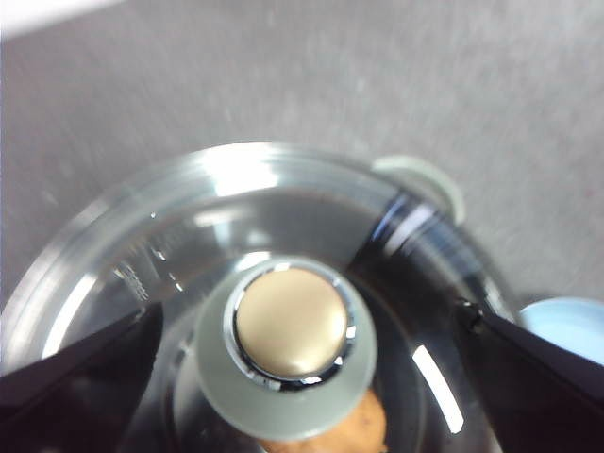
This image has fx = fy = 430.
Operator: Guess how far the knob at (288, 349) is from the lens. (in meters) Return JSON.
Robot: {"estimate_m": 0.146}
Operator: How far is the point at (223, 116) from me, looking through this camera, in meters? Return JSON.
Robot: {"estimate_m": 0.440}
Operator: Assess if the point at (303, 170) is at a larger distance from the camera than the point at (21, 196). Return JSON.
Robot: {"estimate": false}
